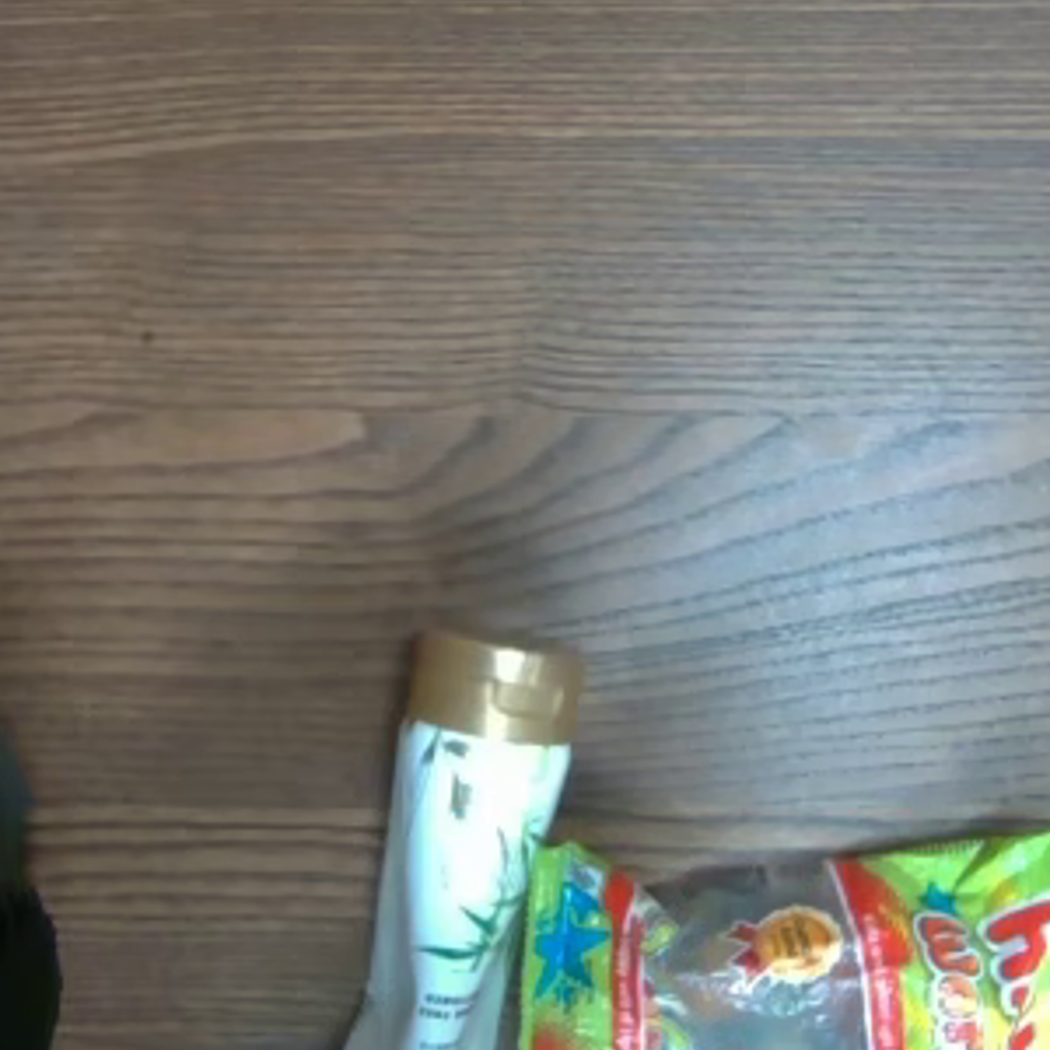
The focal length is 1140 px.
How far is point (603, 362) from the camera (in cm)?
35.7
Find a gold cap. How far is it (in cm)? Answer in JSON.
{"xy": [498, 684], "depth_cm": 30.3}
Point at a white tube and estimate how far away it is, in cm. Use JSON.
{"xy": [481, 768], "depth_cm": 29.9}
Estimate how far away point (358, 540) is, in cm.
35.3
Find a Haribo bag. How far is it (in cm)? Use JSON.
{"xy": [824, 1016], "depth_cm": 30.6}
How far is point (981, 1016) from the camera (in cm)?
30.1
